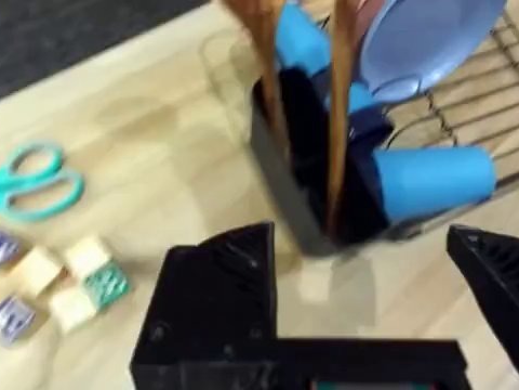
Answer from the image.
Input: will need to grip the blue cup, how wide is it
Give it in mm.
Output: A grasp on the blue cup requires a jaw opening of about 59 millimeters.
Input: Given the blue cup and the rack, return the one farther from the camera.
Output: Measured from the camera, the farther of the blue cup and the rack is the rack.
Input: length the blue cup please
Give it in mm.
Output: The object referred to as the blue cup is roughly 103 millimeters long.
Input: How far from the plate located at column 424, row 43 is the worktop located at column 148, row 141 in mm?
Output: The estimated distance from the plate to the worktop is 318 millimeters.
